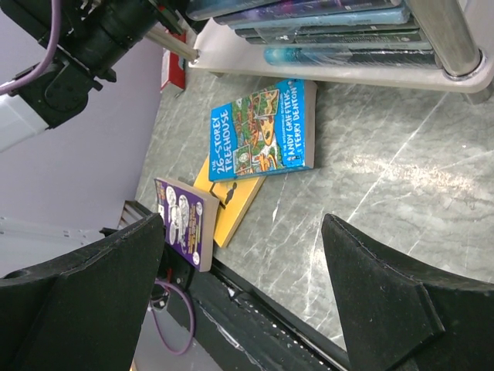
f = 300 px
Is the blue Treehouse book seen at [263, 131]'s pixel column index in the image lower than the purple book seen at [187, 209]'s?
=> no
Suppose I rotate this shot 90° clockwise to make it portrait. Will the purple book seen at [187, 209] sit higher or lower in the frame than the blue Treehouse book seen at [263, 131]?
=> higher
